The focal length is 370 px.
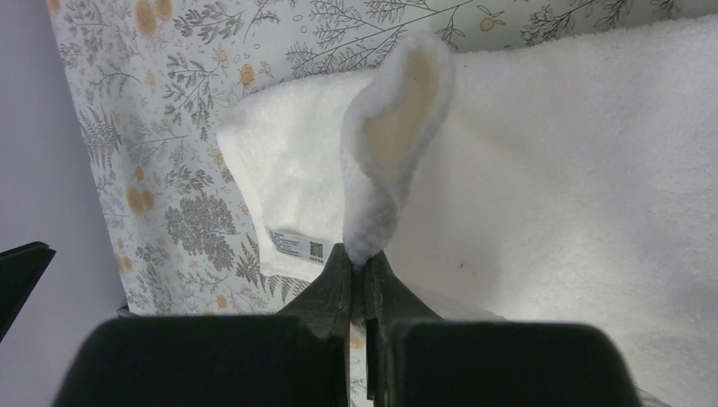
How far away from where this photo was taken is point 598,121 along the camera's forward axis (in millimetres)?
196

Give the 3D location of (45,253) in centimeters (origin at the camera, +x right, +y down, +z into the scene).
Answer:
(-25.7, 3.7, 29.4)

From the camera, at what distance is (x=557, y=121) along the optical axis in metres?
0.20

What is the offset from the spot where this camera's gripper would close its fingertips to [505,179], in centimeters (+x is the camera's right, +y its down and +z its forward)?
(8.9, -3.5, 7.8)

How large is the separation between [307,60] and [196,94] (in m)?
0.17

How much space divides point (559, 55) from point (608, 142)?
0.05 m

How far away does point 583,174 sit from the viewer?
20.6 centimetres

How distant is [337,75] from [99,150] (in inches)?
18.71

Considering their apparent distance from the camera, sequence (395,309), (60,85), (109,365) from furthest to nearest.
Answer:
(60,85) → (395,309) → (109,365)

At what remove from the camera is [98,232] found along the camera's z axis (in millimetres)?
671

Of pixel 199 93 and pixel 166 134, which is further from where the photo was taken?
pixel 166 134

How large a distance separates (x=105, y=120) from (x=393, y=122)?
566 millimetres

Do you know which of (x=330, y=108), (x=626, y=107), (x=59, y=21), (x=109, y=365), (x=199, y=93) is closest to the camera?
(x=109, y=365)

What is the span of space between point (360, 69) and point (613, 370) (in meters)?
0.29

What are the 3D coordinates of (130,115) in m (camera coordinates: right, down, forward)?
(-0.315, -0.126, 0.495)

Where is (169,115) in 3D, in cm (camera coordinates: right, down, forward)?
(-23.7, -11.3, 44.8)

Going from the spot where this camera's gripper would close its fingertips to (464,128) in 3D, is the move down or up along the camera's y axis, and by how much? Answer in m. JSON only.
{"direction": "up", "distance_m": 0.067}

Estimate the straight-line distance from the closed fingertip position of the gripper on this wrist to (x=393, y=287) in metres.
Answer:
0.05

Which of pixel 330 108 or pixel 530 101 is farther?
pixel 330 108

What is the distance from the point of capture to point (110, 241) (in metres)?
0.69

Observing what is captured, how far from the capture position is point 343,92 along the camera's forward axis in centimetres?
29.4

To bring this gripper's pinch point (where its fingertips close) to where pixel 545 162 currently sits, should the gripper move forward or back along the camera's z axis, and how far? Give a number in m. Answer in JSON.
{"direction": "forward", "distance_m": 0.064}

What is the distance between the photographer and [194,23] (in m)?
0.38

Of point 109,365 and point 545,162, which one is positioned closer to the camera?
point 109,365

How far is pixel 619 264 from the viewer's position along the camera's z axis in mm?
207

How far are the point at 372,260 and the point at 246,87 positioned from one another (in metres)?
0.31

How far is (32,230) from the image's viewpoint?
59.0cm
